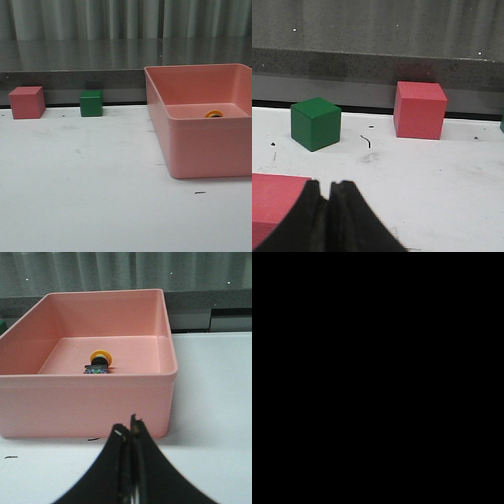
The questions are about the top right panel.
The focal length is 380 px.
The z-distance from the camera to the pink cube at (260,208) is 11.0 inches.
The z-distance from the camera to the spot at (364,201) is 4.2 inches.
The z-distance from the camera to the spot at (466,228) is 14.8 inches.
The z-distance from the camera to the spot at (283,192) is 11.8 inches.
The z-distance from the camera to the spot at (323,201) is 4.5 inches.
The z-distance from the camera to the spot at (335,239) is 4.2 inches.
